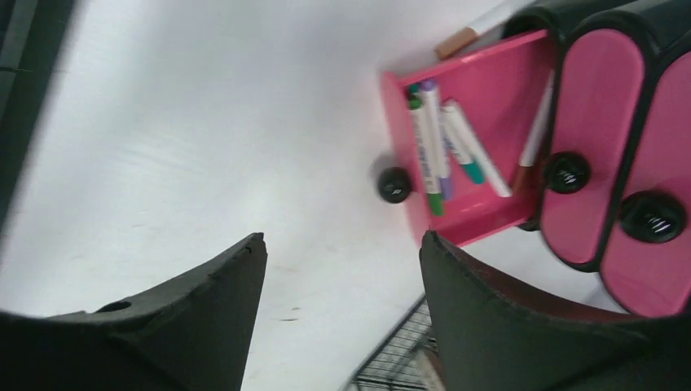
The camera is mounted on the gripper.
Input: Is the marker at x=456, y=120 sitting left or right of the fingertips? Tell me briefly.
Output: Looks like right.
Input: Can you tell how far the marker at x=456, y=120 is from the camera? Report lengths in inches. No need to be exact. Tell me briefly.
Output: 11in, roughly.
